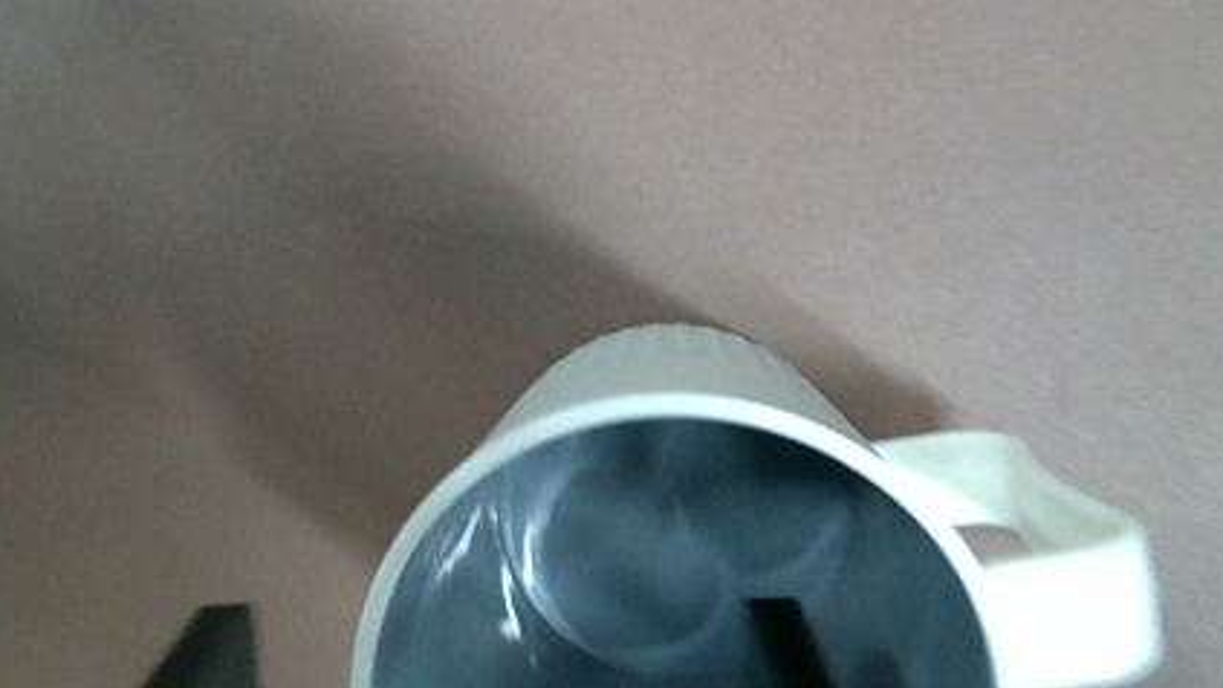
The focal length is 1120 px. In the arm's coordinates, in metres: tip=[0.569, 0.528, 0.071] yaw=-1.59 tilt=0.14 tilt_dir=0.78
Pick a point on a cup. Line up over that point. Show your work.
Cup: at (553, 634)
Going straight down, the gripper lands at: (544, 539)
Offset right in the picture ≈ 0.002 m
Offset up in the picture ≈ -0.017 m
Picture right, in the arm's axes = (cos(yaw), sin(yaw)) = (cos(-1.59), sin(-1.59)) = (-0.019, -1.000)
Picture up, in the arm's axes = (-sin(yaw), cos(yaw)) = (1.000, -0.019)
Move = offset right * picture right + offset up * picture up = 0.002 * (-0.019, -1.000) + (-0.017) * (1.000, -0.019) = (-0.017, -0.002) m
New position = tip + move = (0.569, 0.528) + (-0.017, -0.002) = (0.552, 0.526) m
Distance to move = sqrt((-0.017)^2 + (-0.002)^2) = 0.017 m
Lined up before moving (within 0.02 m)? 0.017 < 0.02, so yes
